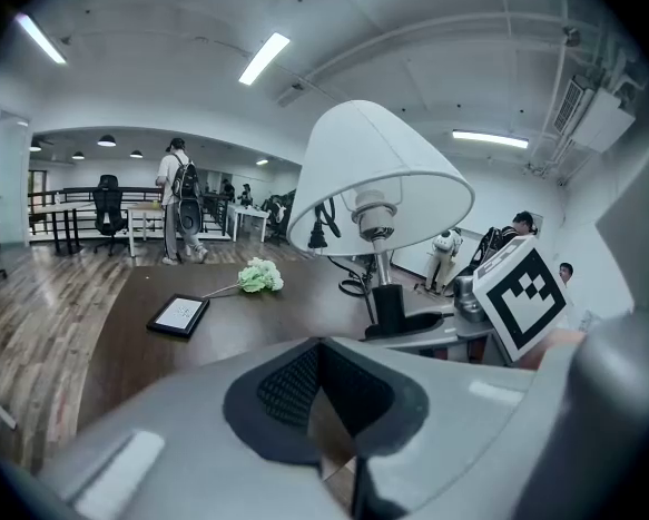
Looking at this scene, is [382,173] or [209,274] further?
[209,274]

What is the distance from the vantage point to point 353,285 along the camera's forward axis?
0.768 metres

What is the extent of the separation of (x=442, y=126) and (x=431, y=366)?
3972 millimetres

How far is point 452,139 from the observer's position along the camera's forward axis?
7.925 feet

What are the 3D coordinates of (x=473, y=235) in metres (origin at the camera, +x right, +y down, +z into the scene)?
(3.034, -0.477, 2.771)

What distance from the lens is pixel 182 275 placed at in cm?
48.9

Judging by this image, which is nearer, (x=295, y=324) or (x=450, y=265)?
(x=295, y=324)

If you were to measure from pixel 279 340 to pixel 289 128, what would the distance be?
4382 millimetres

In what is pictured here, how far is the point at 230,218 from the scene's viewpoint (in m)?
3.486

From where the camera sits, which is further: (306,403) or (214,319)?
(214,319)

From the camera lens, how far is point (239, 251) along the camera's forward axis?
3000 millimetres

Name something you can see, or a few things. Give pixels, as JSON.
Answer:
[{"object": "lamp", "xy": [376, 179]}]

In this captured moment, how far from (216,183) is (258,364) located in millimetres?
4701

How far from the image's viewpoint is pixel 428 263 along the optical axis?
3555mm

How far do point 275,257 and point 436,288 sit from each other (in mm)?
3487

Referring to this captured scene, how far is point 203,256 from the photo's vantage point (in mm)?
2300

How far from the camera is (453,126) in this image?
2104 millimetres

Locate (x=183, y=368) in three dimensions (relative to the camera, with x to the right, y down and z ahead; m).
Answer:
(-0.255, 0.201, 0.218)
